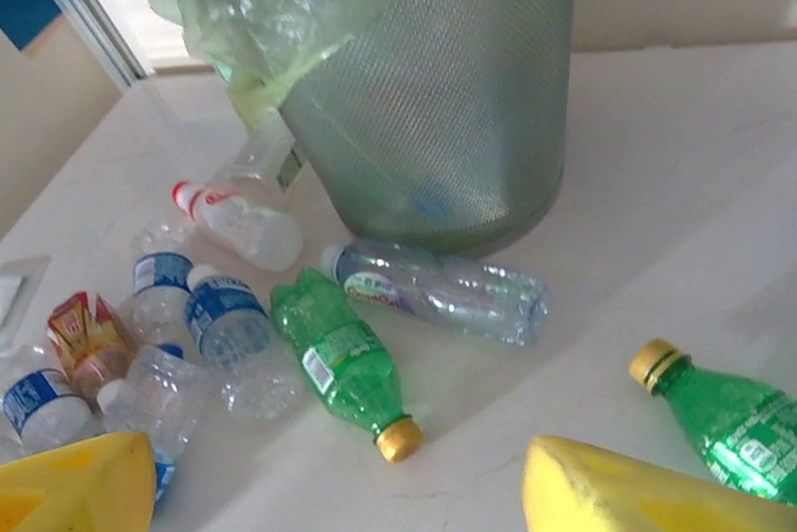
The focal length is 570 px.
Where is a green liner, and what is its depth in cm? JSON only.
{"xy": [231, 39], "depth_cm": 32.7}
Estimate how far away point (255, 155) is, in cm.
58.5
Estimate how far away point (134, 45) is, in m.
0.917
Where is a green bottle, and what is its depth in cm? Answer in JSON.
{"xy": [732, 432], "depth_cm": 29.1}
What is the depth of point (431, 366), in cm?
43.2
